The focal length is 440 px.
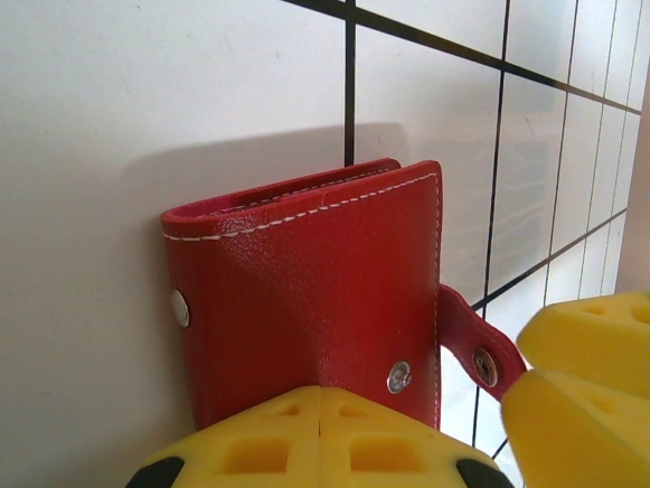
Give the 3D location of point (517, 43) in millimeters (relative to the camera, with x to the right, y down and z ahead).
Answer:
(82, -85, 189)

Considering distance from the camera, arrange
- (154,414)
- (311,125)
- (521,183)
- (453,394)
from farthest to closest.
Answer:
(521,183), (453,394), (311,125), (154,414)

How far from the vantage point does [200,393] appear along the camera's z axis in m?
0.08

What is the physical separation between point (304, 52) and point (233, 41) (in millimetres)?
20

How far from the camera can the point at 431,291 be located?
120mm

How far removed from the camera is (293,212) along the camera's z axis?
8.0cm

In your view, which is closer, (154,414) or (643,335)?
(154,414)

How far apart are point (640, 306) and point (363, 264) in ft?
0.27

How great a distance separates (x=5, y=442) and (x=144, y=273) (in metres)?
0.03

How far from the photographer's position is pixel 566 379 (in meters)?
0.09

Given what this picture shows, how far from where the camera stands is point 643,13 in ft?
1.30

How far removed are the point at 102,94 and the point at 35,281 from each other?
30 mm

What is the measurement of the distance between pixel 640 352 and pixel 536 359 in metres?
0.02

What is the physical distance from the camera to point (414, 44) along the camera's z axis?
130 millimetres

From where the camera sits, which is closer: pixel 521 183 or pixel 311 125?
pixel 311 125

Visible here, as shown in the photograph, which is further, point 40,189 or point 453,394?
point 453,394

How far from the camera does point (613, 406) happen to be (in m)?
0.09

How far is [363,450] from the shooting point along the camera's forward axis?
7.1 centimetres

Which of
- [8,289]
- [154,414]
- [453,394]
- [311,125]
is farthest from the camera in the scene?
[453,394]

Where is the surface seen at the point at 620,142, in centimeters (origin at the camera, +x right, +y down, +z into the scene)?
(26.6, -9.1, 40.3)

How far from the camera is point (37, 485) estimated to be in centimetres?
6.8

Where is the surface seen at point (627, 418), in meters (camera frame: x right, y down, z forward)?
(0.056, 0.032, 0.082)

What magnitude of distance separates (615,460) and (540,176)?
191 mm
